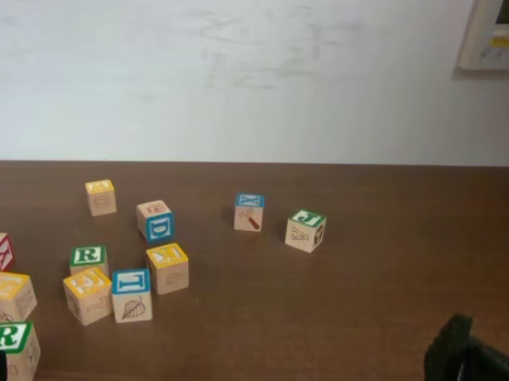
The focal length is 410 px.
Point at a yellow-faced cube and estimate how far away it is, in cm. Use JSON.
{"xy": [166, 256], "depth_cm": 36.4}
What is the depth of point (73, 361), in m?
0.303
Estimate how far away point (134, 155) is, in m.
0.627
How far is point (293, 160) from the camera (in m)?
0.623
